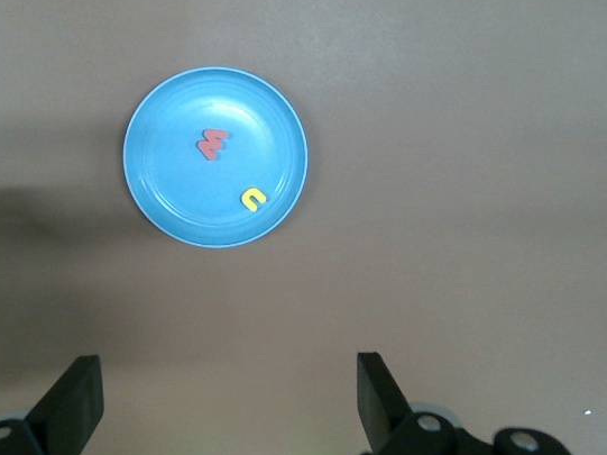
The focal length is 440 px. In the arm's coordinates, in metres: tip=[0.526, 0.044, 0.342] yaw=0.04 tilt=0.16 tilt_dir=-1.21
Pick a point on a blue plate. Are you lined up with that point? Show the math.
Blue plate: at (215, 154)
Going straight down, the gripper lands at: (230, 175)
Offset right in the image ≈ -0.016 m
Offset up in the image ≈ 0.025 m
Image right, in the arm's axes = (cos(yaw), sin(yaw)) = (cos(0.04), sin(0.04)) = (0.999, 0.040)
Image up, in the arm's axes = (-sin(yaw), cos(yaw)) = (-0.040, 0.999)
Move = offset right × image right + offset up × image up = -0.016 × (0.999, 0.040) + 0.025 × (-0.040, 0.999) = (-0.017, 0.024) m
Goal = tip + move = (0.526, 0.044) + (-0.017, 0.024) = (0.509, 0.068) m
Distance to move = √((-0.017)² + 0.024²) = 0.029 m
Lined up (within 0.02 m)? 0.029 ≥ 0.02, so no
